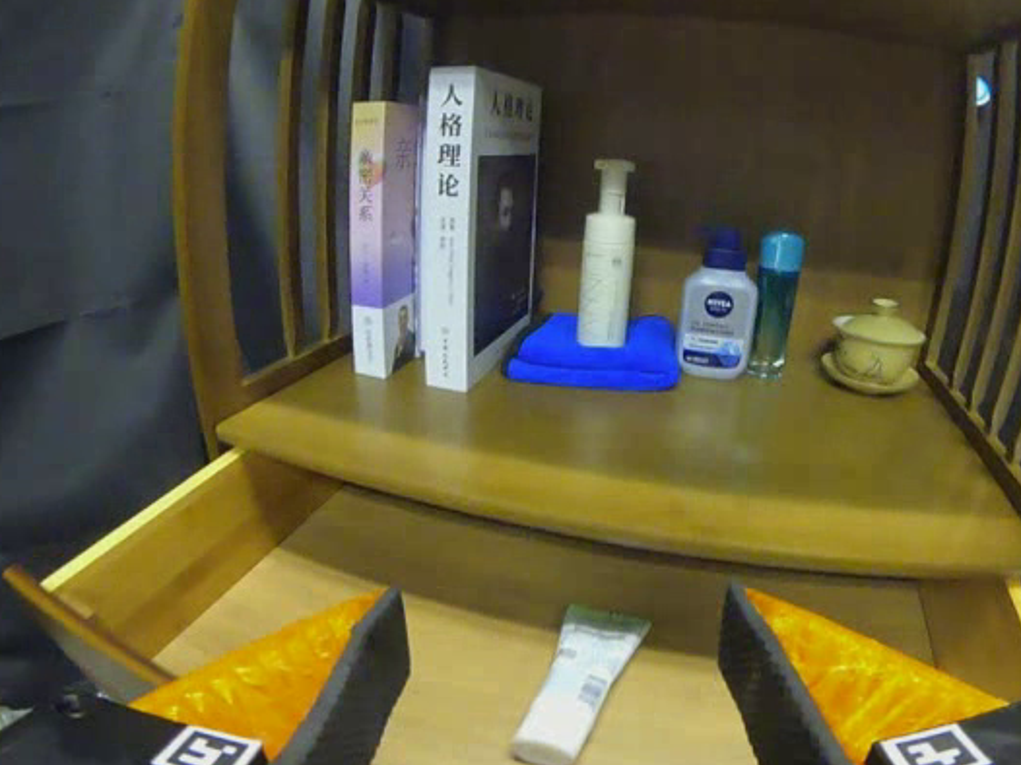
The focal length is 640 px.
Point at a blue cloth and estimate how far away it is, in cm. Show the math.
Pixel: (556, 360)
Endpoints: (520, 348), (677, 355)
Size in pixels = √((677 - 520)² + (355 - 348)²) = 157 px
Actual size ≈ 12.5 cm
Depth = focal length × actual size / size in pixels = 640 × 12.5 / 157 = 51.0 cm
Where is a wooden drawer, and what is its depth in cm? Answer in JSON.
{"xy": [263, 540], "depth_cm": 40.8}
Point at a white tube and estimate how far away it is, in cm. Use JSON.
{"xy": [548, 729], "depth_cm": 27.3}
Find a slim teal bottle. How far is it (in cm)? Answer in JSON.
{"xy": [781, 249], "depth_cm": 48.8}
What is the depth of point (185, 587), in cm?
32.5
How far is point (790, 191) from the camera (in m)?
0.564
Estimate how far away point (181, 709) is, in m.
0.076
